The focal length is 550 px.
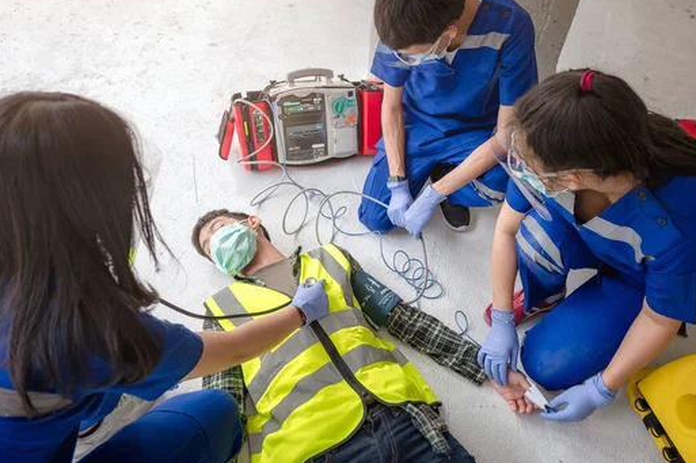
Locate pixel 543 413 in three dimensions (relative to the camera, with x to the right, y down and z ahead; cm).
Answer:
(53, 49, 149)

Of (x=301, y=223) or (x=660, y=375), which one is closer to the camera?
(x=660, y=375)

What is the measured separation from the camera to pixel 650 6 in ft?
9.83

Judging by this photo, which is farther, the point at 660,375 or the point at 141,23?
the point at 141,23

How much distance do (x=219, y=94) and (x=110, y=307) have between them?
71.2 inches

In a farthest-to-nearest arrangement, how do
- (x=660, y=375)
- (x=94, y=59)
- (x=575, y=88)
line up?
(x=94, y=59) > (x=660, y=375) > (x=575, y=88)

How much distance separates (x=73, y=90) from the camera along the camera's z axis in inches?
96.4

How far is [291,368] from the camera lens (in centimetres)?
139

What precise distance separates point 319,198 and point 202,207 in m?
0.43

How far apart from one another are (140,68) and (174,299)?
130cm

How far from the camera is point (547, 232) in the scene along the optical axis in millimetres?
1439

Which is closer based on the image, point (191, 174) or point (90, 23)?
point (191, 174)

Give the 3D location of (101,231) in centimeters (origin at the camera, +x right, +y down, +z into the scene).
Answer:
(-36, 0, 81)

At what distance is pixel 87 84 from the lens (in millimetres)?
2481

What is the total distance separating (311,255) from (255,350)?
48 centimetres

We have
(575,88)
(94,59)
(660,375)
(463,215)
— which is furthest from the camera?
(94,59)

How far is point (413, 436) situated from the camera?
1.28 m

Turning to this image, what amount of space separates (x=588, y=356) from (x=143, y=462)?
1.10 metres

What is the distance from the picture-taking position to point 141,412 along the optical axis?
1.47m

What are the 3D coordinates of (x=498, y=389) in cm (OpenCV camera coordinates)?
(43, 45, 157)

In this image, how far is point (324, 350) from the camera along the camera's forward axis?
1.40 meters

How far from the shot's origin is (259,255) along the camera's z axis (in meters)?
1.69

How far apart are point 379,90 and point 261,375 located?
3.68 feet
